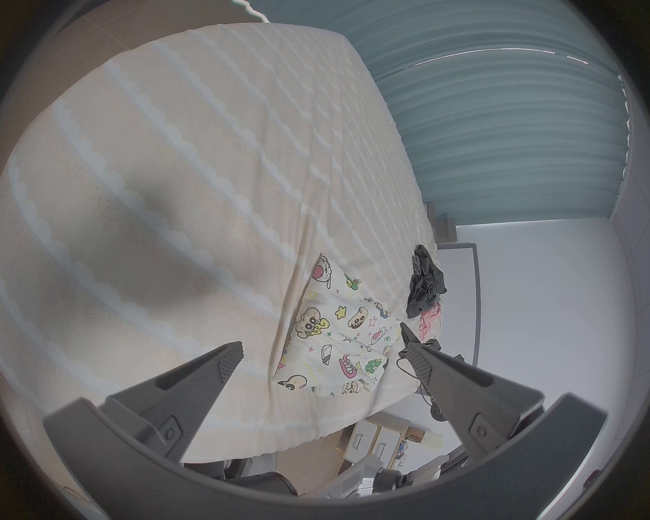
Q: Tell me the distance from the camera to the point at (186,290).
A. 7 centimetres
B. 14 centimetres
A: B. 14 centimetres
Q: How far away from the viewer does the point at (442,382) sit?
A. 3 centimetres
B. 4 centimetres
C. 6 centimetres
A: C. 6 centimetres
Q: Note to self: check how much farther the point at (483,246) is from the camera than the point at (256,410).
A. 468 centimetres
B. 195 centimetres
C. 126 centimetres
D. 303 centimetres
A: C. 126 centimetres
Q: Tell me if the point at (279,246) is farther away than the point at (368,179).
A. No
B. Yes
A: A. No
